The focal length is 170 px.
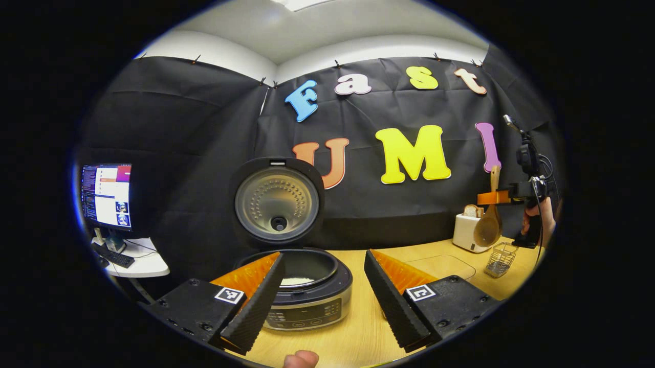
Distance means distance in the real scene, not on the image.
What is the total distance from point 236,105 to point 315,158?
0.716 m

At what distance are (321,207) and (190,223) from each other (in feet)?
2.480

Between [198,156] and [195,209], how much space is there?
0.327 m

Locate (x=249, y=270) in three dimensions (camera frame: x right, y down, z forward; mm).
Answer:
(-62, 77, 103)

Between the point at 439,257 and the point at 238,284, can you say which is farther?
the point at 439,257

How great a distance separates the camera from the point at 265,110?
1.055 meters

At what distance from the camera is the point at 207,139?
71.2cm

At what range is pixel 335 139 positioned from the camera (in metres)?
0.843

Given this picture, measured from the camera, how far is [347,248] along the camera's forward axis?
2.476 ft

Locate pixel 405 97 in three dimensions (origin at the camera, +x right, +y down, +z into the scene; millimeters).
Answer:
(430, -545, 681)

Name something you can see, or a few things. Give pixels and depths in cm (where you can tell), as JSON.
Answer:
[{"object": "wooden spoon", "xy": [487, 229]}, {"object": "monitor", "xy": [105, 197]}, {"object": "rice cooker", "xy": [307, 291], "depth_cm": 19.0}, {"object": "white toaster", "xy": [467, 232]}, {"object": "clear rice container", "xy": [444, 266]}, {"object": "wire chopstick holder", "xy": [500, 259]}]

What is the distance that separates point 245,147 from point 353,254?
0.962 m

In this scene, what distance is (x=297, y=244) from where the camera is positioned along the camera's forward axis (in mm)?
388

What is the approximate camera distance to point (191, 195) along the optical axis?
25.05 inches

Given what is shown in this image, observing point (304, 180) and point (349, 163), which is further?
point (349, 163)

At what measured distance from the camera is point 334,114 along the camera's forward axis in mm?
863

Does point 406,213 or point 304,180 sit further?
point 406,213

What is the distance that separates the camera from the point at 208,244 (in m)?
0.667
